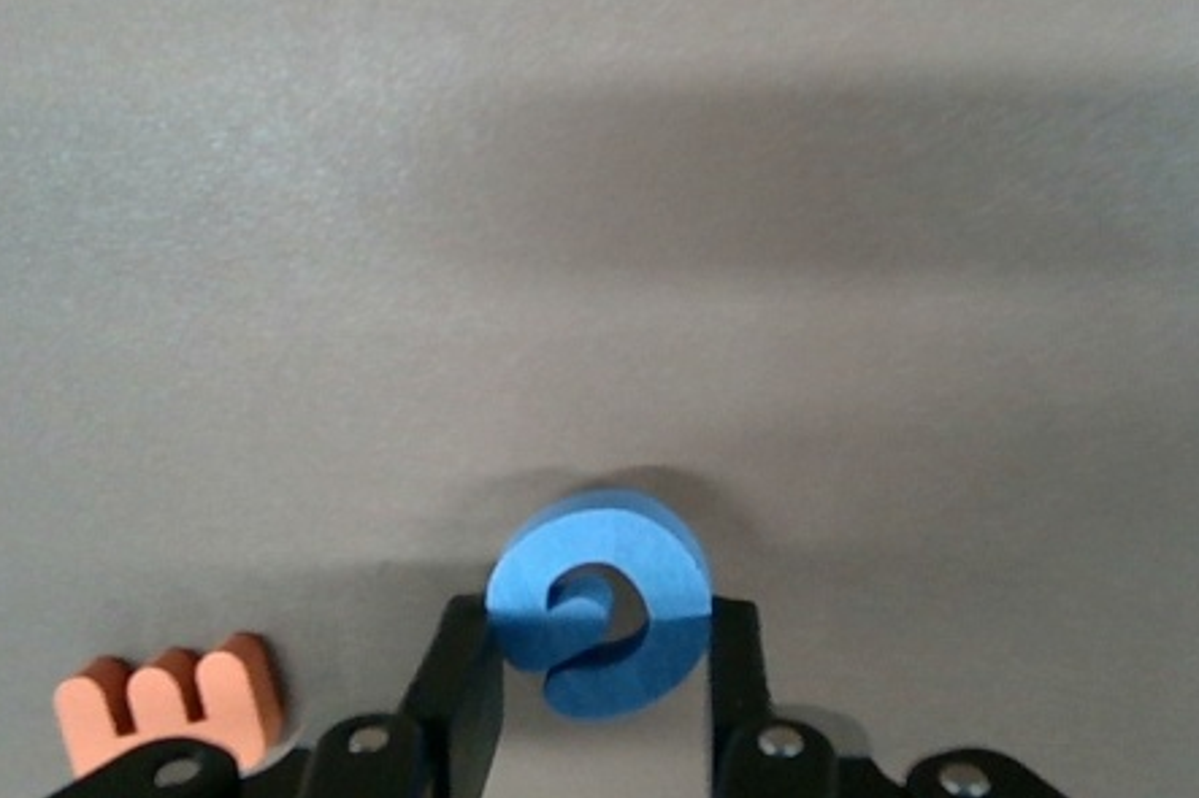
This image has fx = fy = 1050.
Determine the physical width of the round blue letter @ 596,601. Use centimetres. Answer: 3.0 centimetres
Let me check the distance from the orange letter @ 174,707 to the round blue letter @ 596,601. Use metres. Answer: 0.073 metres
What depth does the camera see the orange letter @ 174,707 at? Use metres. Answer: 0.164 metres
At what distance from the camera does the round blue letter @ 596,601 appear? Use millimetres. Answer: 148 millimetres
